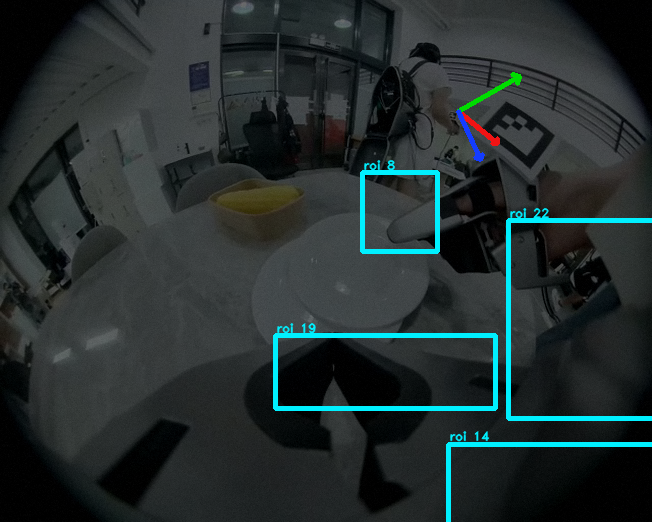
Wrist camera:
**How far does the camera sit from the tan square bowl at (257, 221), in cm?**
19.1

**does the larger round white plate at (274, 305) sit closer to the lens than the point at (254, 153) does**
yes

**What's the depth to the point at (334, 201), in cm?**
32.7

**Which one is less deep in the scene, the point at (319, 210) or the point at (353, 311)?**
point at (353, 311)

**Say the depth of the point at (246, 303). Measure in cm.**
14.9

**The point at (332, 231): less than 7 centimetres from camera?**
no

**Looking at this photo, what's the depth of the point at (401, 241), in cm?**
15.8

